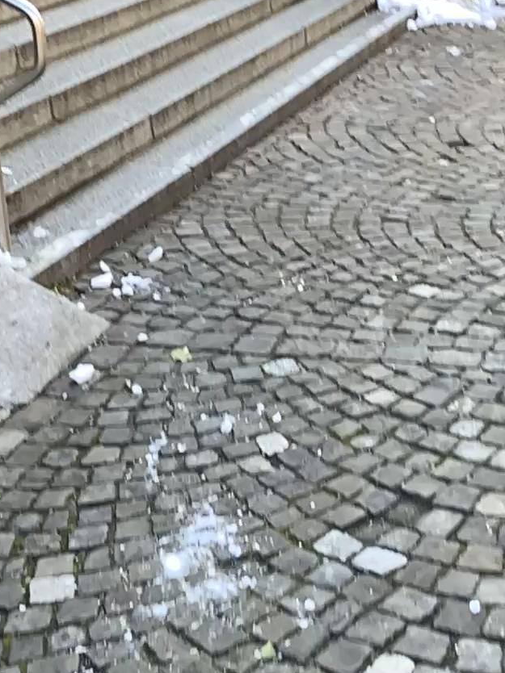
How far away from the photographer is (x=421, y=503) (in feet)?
10.2

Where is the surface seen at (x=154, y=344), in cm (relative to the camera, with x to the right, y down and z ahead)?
(-31, 3, 412)

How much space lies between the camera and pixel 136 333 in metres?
4.21

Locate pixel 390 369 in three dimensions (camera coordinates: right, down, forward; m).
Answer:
(0.41, 0.10, 3.82)

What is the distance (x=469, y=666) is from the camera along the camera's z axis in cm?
253

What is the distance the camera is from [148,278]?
15.1 feet

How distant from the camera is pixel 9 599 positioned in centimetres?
288

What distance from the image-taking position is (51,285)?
456 centimetres

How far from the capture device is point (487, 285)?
4372 mm

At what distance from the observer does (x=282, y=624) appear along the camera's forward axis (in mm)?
2700

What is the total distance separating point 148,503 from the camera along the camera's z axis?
10.5 feet
